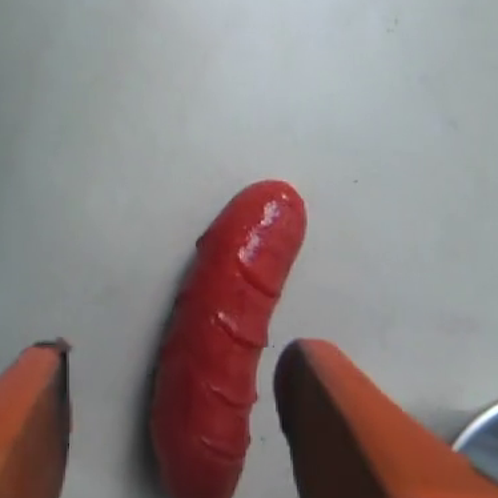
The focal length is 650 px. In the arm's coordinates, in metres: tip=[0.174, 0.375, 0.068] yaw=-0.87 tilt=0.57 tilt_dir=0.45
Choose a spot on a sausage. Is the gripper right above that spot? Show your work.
Sausage: pixel (205, 393)
Going straight down, the gripper lands at: (138, 370)
Error right in the picture ~ 0.015 m
Error up in the picture ~ -0.004 m
Picture right, in the arm's axes = (cos(yaw), sin(yaw)) = (cos(-0.87), sin(-0.87)) = (0.645, -0.764)
Picture up, in the arm's axes = (-sin(yaw), cos(yaw)) = (0.764, 0.645)
Move = error right * picture right + error up * picture up = 0.015 * (0.645, -0.764) + (-0.004) * (0.764, 0.645) = (0.007, -0.014) m
Target = tip + move = (0.174, 0.375) + (0.007, -0.014) = (0.181, 0.361) m
Length of the move = sqrt(0.007**2 + (-0.014)**2) = 0.016 m
Lined up (within 0.02 m)? 0.016 < 0.02, so yes
